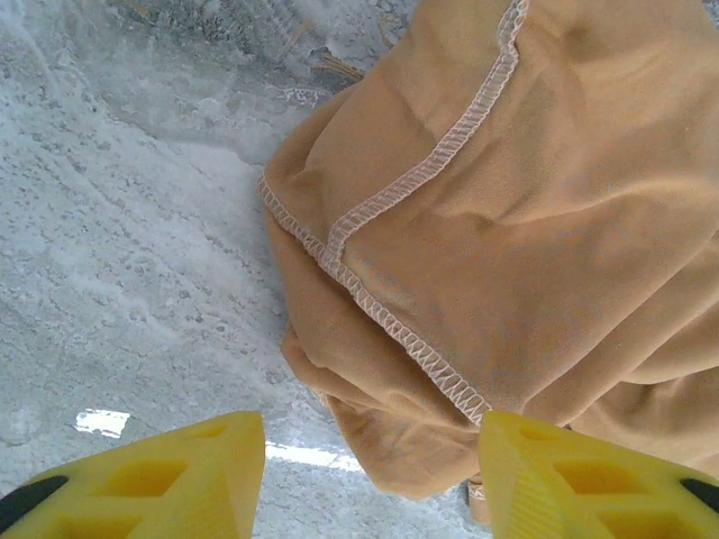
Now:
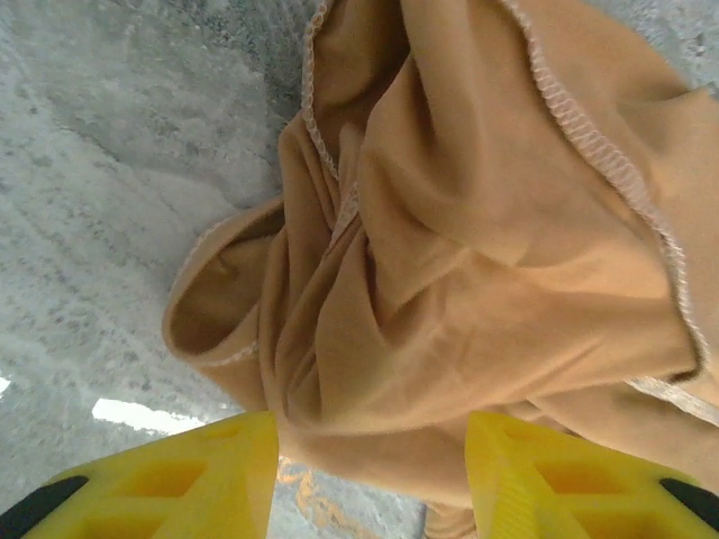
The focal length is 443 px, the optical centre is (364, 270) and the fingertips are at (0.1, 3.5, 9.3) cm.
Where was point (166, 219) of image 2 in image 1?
[197, 180]
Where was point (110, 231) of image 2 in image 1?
[157, 194]
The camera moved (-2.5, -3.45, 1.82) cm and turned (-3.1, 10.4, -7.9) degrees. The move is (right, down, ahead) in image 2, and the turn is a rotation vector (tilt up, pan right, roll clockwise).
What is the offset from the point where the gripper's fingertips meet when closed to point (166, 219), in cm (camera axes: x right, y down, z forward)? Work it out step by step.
Match in image 1: (197, 180)
Lens distortion: small
Corrected for the turn = (197, 180) rotated by (3.1, -10.4, 7.9) degrees = (112, 115)
Parallax in y = 115 - 219 = -104 px
Pixels from centre = 115 - 270 = -155 px
Depth = (focal length × move down - pixels from centre × move ahead) / parallax = (443 × (-3.45) - (-155) × 1.82) / (-104) = (-1528.35 - (-282.1)) / (-104) = -1246.25 / (-104) = 12.0 cm
Right of the camera = (x - centre x) × depth / focal length = (166 - 364) × 12.0 / 443 = -5.4 cm
Down from the camera = (y - centre y) × depth / focal length = (219 - 270) × 12.0 / 443 = -1.4 cm
From the fingertips = (right, down, depth) - fingertips = (-5.4, -1.4, 12.0) - (0.1, 3.5, 9.3) = (-5.5, -4.9, 2.7) cm
If I closed now, would that point be between the fingertips? no
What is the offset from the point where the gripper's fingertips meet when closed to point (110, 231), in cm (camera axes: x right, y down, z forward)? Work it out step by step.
Match in image 1: (157, 194)
Lens distortion: small
Corrected for the turn = (157, 194) rotated by (3.1, -10.4, 7.9) degrees = (62, 122)
Parallax in y = 122 - 231 = -109 px
Pixels from centre = 122 - 270 = -148 px
Depth = (focal length × move down - pixels from centre × move ahead) / parallax = (443 × (-3.45) - (-148) × 1.82) / (-109) = (-1528.35 - (-269.36)) / (-109) = -1258.99 / (-109) = 11.6 cm
Right of the camera = (x - centre x) × depth / focal length = (110 - 364) × 11.6 / 443 = -6.7 cm
Down from the camera = (y - centre y) × depth / focal length = (231 - 270) × 11.6 / 443 = -1.0 cm
From the fingertips = (right, down, depth) - fingertips = (-6.7, -1.0, 11.6) - (0.1, 3.5, 9.3) = (-6.8, -4.5, 2.3) cm
If I closed now, would that point be between the fingertips? no
